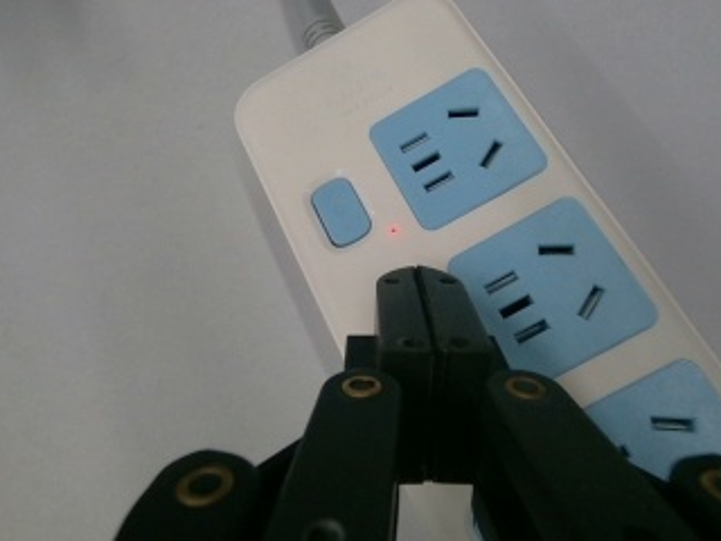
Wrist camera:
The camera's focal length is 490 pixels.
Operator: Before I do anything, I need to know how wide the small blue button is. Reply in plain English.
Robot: Around 1.1 centimeters across.
